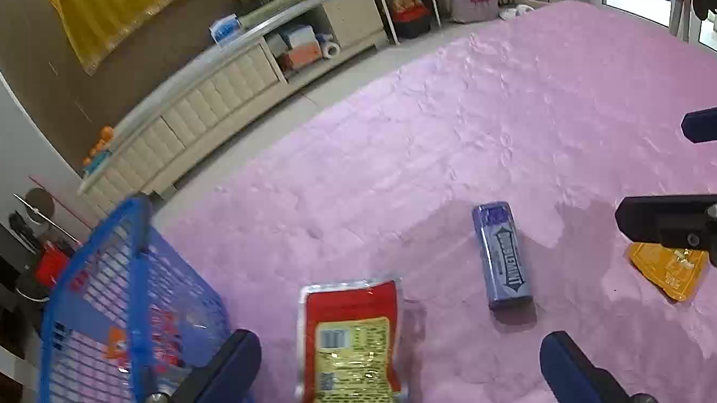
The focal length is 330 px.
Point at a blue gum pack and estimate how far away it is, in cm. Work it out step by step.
Location: (503, 264)
Edges: (481, 259), (518, 251)
Size in the image = √((518 − 481)² + (259 − 251)²) = 38 px
True size ≈ 2.6 cm
Distance = focal length × true size ÷ size in the image = 330 × 2.6 ÷ 38 = 22.6 cm
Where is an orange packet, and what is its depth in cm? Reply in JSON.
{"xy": [670, 269], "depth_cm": 17.7}
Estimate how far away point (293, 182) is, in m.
0.345
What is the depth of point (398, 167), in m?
0.313
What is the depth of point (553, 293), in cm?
20.3
